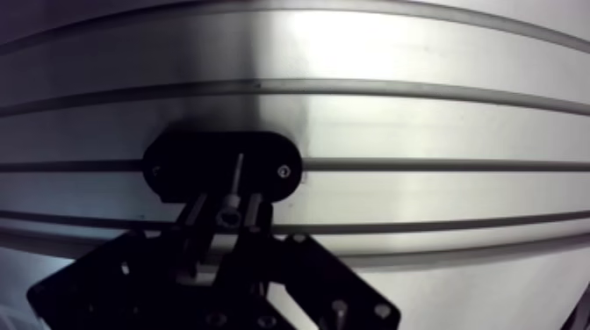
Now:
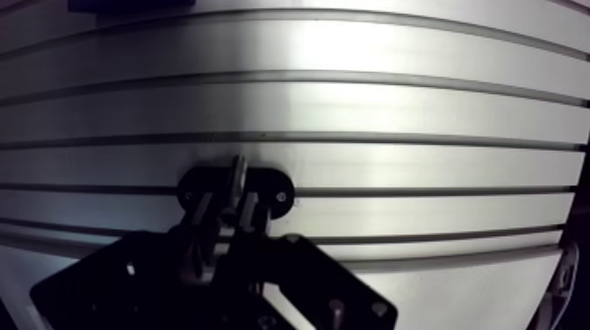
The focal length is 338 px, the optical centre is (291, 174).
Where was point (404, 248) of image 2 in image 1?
[440, 238]
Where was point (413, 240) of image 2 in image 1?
[452, 227]
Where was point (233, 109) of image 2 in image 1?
[218, 50]
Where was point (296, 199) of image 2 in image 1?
[304, 174]
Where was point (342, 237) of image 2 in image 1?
[364, 224]
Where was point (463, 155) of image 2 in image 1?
[515, 119]
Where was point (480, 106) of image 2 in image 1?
[536, 58]
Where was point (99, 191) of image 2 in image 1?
[54, 169]
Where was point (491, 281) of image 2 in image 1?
[535, 276]
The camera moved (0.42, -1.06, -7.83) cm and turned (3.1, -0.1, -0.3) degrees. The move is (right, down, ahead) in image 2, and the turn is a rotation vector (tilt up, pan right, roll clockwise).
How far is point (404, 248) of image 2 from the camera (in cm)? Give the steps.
Match in image 1: (440, 238)
Lens distortion: too large to triangulate
Depth by eye ≈ 31.6 cm
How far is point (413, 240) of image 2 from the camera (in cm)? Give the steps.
Match in image 1: (452, 227)
Lens distortion: too large to triangulate
Depth by eye ≈ 31.4 cm
